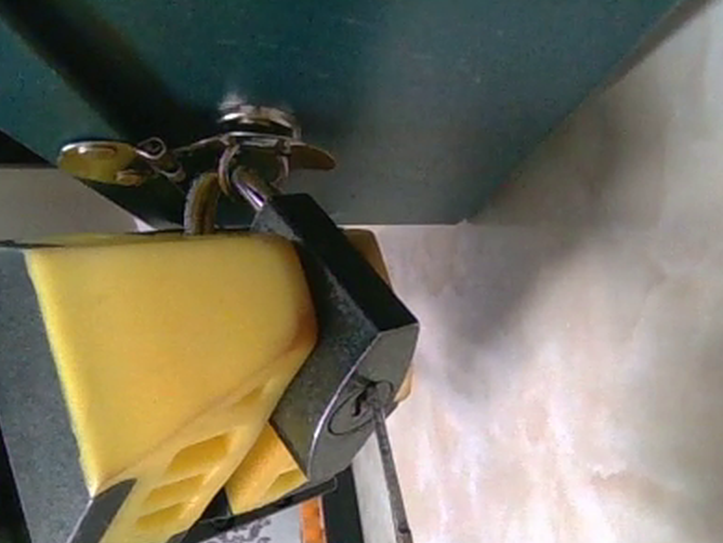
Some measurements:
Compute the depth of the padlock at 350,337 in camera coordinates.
Approximately 99 mm.

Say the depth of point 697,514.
Approximately 88 mm.

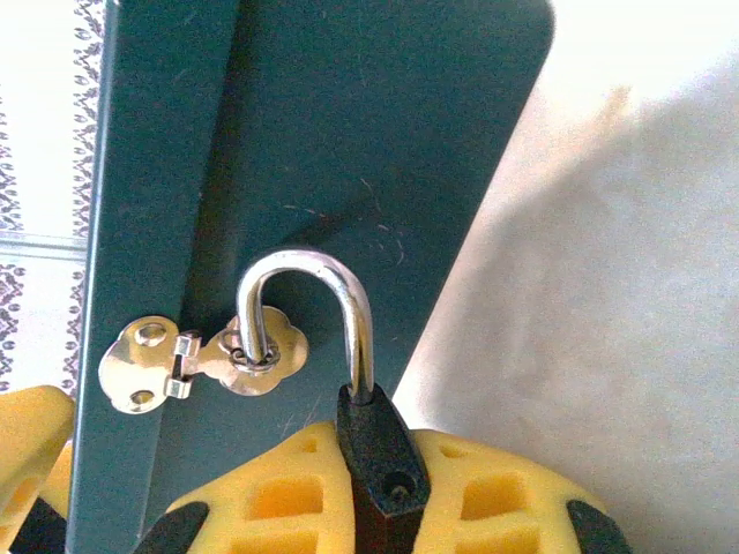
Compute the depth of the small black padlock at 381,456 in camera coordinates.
Approximately 76 mm.

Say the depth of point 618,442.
Approximately 73 mm.

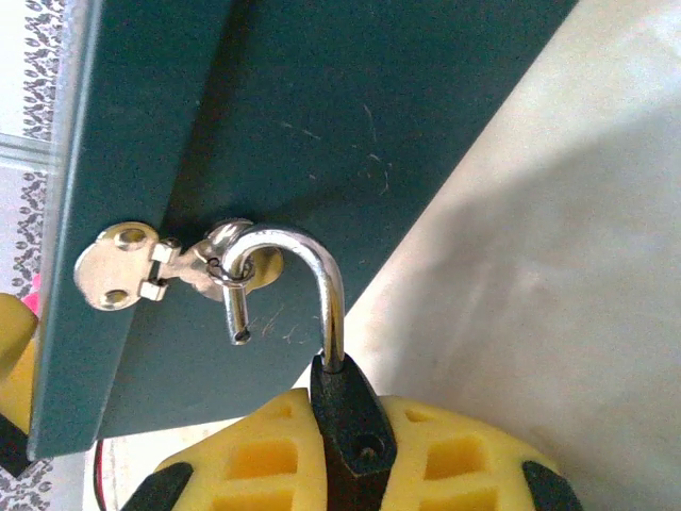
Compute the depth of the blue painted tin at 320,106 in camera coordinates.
Approximately 74 mm.

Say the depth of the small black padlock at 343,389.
Approximately 83 mm.

